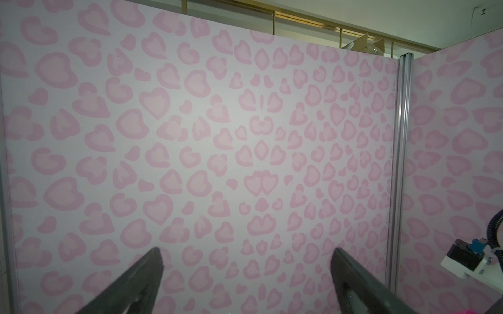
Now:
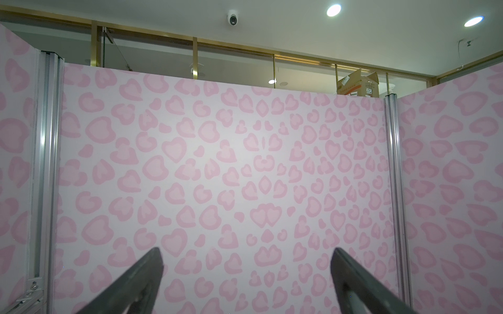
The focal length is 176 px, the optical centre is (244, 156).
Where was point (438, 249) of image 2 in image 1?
[433, 221]
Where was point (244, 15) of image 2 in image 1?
out of view
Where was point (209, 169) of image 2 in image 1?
[197, 128]
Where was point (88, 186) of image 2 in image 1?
[47, 141]
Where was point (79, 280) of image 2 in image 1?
[46, 249]
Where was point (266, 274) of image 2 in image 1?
[258, 243]
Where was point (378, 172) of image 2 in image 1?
[382, 142]
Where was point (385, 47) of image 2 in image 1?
[395, 11]
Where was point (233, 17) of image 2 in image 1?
out of view
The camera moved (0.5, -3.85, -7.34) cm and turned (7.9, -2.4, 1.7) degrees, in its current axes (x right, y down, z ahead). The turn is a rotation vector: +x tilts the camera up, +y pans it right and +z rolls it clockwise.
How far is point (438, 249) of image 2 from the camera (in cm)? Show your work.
Same point in image 1: (433, 221)
Lens distortion: small, but non-square pixels can throw off triangulation
Estimated depth ≈ 65.3 cm
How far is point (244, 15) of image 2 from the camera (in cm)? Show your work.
Same point in image 1: out of view, so can't triangulate
Estimated depth ≈ 175.2 cm
